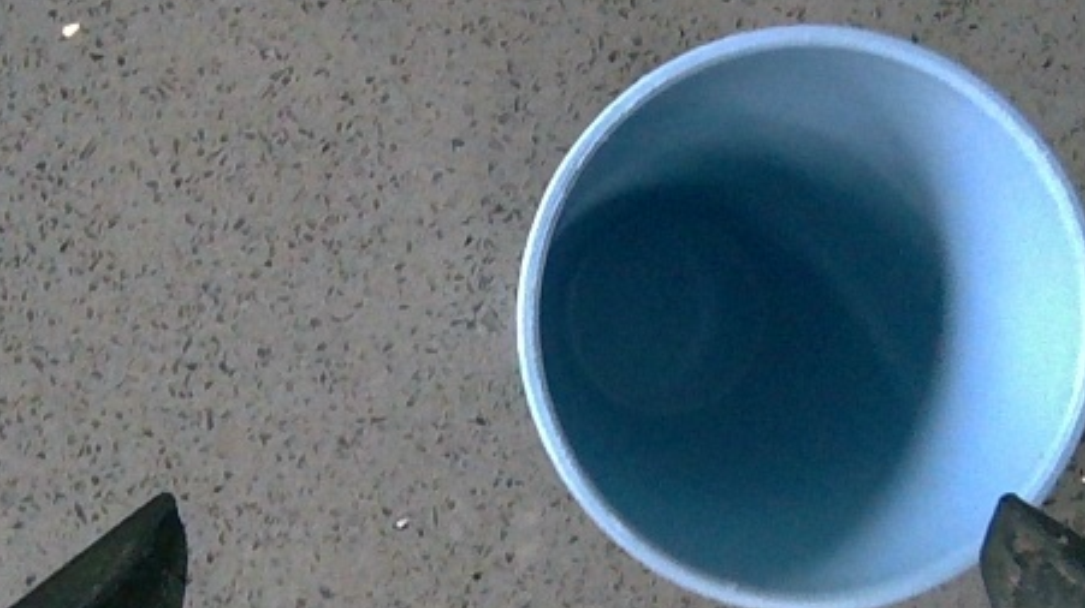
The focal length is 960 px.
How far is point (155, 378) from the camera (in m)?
0.223
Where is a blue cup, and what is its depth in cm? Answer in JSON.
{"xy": [742, 397], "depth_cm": 22.2}
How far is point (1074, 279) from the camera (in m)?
0.126
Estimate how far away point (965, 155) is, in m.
0.135
